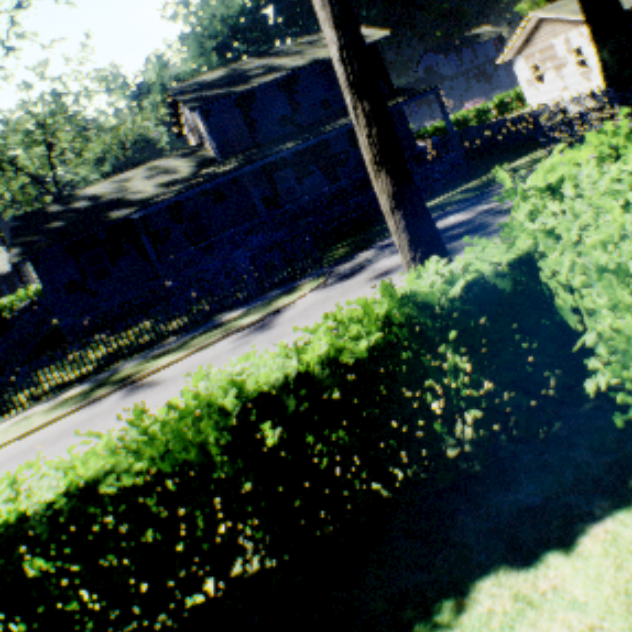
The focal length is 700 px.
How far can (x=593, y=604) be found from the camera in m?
5.86

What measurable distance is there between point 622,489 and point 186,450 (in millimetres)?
4147

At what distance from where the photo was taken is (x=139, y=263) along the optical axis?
35.1 m

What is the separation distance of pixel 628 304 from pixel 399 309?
104 inches

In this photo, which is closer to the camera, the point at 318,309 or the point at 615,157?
the point at 615,157

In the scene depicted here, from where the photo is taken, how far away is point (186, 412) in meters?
7.36

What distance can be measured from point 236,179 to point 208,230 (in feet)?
9.61

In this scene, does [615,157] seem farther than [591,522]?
Yes

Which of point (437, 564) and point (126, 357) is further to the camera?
point (126, 357)

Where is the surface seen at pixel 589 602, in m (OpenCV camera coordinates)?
(2.17, 2.18, 5.90)

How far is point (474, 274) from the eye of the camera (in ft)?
25.4

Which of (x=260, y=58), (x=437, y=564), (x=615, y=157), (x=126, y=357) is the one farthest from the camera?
(x=260, y=58)

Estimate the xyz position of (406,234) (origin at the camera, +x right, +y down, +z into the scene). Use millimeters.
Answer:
(1503, -1413, 11493)

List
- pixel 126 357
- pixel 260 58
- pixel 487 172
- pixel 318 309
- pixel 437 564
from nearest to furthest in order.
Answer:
pixel 437 564
pixel 318 309
pixel 126 357
pixel 487 172
pixel 260 58

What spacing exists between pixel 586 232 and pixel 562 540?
2.82 meters

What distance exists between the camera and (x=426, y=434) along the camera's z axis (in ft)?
25.3

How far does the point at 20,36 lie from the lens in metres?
42.4

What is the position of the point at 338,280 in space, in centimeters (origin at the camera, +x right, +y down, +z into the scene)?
(72, -126, 2193)

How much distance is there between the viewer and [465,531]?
747 centimetres

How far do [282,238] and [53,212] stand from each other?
43.4 ft

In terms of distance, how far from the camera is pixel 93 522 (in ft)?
23.3

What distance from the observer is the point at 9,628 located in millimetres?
7106

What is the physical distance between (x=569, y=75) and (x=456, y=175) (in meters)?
16.2
